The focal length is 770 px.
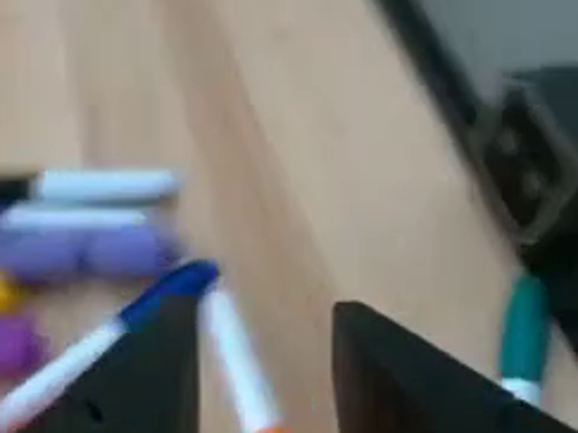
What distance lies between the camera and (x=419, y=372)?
83 millimetres

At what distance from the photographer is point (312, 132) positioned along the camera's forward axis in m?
0.295

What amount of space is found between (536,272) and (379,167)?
6.5 cm

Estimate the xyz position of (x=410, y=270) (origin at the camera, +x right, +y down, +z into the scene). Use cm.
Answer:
(3.8, 1.7, 25.5)

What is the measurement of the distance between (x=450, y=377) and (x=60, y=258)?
7.45 inches

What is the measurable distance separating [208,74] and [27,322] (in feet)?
0.435

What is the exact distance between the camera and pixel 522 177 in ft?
0.839

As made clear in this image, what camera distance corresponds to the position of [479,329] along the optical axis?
24.2cm

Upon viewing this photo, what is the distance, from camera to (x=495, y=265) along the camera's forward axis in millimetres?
257

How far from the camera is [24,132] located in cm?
29.9

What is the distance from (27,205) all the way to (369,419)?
20.4cm

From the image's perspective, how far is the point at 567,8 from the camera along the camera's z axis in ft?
5.504

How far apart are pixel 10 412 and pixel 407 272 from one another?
0.130 m

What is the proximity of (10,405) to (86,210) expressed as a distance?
0.075m

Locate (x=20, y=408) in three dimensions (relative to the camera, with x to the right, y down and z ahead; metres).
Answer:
(-0.079, 0.056, 0.220)

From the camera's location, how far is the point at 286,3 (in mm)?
348

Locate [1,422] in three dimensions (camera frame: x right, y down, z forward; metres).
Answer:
(-0.084, 0.060, 0.217)

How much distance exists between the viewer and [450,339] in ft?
0.786
